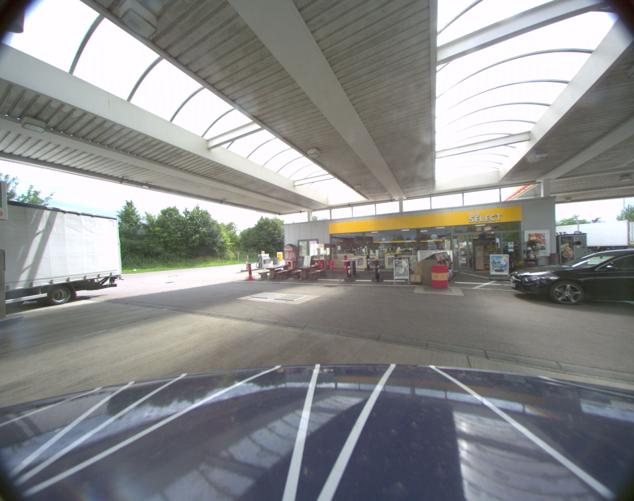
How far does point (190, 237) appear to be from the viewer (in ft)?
99.8

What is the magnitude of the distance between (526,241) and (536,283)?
24.9 feet

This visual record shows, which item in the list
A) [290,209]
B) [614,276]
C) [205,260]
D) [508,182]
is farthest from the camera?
[205,260]

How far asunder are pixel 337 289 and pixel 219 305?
5.01m

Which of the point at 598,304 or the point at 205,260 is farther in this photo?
the point at 205,260

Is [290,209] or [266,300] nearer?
[266,300]

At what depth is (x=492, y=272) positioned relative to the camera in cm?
1029

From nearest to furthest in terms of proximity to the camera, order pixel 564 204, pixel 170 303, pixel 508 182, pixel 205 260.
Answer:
pixel 170 303, pixel 508 182, pixel 564 204, pixel 205 260

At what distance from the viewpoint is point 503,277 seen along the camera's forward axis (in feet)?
33.2

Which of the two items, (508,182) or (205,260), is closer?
(508,182)

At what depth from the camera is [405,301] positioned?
737 cm

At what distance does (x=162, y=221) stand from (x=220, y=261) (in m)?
8.83

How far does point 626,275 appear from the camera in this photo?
17.6 ft

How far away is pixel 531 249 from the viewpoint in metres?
11.6

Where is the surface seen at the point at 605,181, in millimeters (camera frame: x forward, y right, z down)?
(12372, 15942, -3949)

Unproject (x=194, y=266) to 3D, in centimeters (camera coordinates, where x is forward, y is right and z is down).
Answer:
(2823, -1574, 172)

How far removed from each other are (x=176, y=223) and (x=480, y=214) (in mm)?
32980

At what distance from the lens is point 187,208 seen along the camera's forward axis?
101 ft

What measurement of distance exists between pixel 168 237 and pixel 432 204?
30.2 meters

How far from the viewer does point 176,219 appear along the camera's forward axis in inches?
1162

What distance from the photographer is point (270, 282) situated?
13865 millimetres

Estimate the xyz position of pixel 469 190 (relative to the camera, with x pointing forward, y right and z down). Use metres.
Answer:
(13.49, 9.15, -3.75)

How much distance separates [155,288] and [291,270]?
29.7ft
